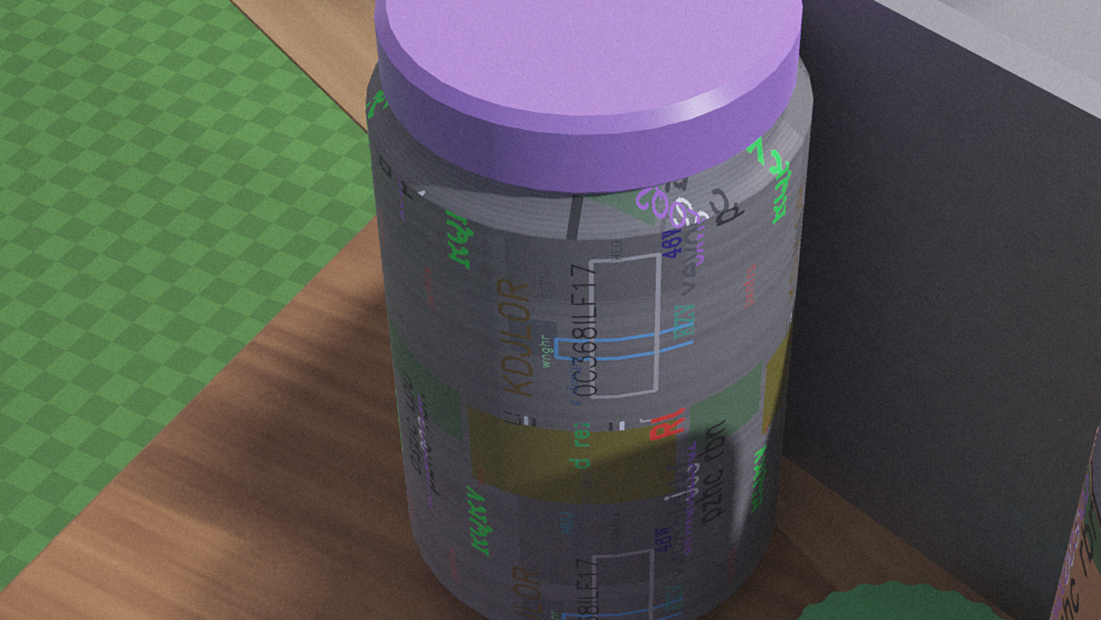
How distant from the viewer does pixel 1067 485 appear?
34.4 centimetres

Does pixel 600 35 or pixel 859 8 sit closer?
pixel 600 35

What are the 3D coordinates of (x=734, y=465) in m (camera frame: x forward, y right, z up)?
(0.347, 0.033, -0.028)

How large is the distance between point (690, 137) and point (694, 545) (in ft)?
0.305

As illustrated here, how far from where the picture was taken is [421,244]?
314mm

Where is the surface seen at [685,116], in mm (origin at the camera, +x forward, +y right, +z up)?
(289, 20, 29)

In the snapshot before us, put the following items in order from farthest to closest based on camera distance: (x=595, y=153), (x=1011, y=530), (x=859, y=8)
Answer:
1. (x=1011, y=530)
2. (x=859, y=8)
3. (x=595, y=153)

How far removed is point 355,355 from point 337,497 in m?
0.042

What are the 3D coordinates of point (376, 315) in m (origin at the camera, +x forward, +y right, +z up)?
(0.443, -0.039, -0.001)

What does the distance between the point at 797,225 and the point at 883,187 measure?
2.4 centimetres

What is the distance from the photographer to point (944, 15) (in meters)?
0.317

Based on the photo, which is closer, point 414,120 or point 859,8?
point 414,120

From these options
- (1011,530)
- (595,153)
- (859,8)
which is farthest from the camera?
(1011,530)

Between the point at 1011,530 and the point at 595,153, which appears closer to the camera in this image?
the point at 595,153

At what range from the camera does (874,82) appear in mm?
330

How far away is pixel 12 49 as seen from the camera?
2109mm

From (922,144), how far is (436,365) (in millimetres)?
90

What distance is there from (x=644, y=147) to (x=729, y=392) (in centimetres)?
5.9

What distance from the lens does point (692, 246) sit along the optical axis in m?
0.303

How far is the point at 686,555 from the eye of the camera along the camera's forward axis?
1.164 feet

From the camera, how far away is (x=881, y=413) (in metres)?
0.375

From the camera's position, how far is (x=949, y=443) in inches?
14.31

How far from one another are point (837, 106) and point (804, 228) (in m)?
0.031
